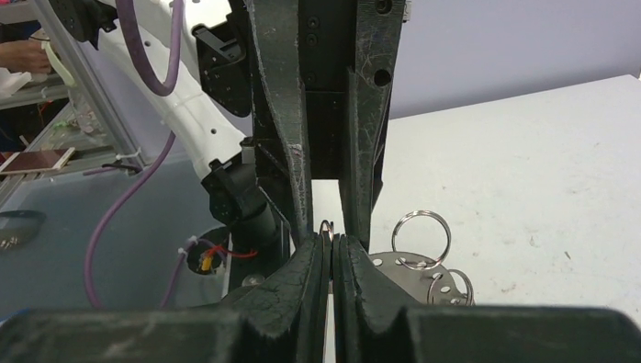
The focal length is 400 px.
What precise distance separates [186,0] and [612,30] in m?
0.78

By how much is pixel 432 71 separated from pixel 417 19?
0.10 m

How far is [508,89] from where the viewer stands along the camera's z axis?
2.587 feet

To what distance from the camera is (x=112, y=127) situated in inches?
28.99

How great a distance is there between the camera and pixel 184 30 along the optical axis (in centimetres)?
34.0

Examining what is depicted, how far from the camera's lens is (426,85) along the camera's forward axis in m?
0.77

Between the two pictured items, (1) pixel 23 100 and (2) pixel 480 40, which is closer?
(2) pixel 480 40

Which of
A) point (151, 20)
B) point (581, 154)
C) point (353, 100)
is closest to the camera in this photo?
point (353, 100)

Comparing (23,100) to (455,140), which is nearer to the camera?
(455,140)

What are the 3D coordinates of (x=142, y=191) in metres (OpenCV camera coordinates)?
(-0.318, 0.019, 0.729)

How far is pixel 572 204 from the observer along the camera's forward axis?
21.00 inches

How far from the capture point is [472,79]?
0.77 m

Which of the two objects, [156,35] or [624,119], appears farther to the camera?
[624,119]

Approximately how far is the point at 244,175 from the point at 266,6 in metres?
0.32

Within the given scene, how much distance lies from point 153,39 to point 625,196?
639 mm

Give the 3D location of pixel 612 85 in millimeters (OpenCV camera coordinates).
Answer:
(570, -187, 751)

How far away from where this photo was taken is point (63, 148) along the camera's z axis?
2.966ft

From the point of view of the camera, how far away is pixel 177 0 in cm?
34.5

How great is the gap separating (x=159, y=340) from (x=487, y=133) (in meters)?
0.74

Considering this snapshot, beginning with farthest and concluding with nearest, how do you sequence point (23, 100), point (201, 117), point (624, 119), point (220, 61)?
point (23, 100), point (624, 119), point (201, 117), point (220, 61)

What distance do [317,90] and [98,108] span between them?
65.0 cm

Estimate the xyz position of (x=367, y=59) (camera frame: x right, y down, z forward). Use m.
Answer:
(0.021, -0.054, 0.178)

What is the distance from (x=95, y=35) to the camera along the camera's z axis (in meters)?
0.45
